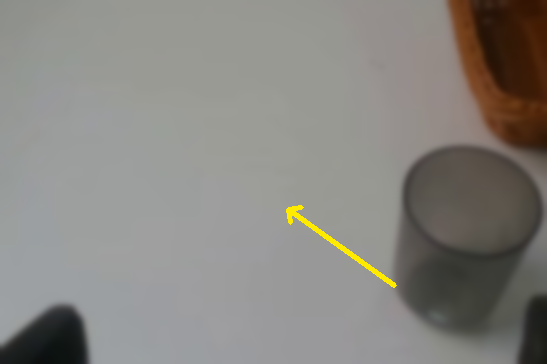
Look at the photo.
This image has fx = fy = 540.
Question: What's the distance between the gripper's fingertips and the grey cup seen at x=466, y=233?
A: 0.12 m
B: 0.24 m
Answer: B

